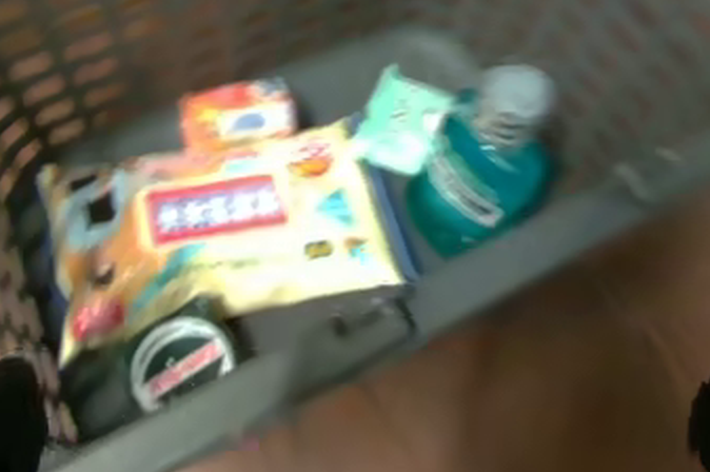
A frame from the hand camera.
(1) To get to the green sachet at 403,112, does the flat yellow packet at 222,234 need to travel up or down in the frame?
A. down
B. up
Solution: B
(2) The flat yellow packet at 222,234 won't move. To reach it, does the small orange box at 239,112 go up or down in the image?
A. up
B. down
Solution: B
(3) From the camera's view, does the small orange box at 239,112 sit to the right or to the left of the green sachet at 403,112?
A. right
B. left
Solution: B
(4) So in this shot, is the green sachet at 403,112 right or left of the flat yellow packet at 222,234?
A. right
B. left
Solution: A
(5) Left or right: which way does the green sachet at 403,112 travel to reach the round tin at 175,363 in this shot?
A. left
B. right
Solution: A
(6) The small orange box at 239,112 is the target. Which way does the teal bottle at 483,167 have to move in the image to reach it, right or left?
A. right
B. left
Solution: B
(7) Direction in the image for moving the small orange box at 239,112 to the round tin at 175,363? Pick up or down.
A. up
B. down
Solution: B
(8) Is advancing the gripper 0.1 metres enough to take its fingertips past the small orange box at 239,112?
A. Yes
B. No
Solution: B
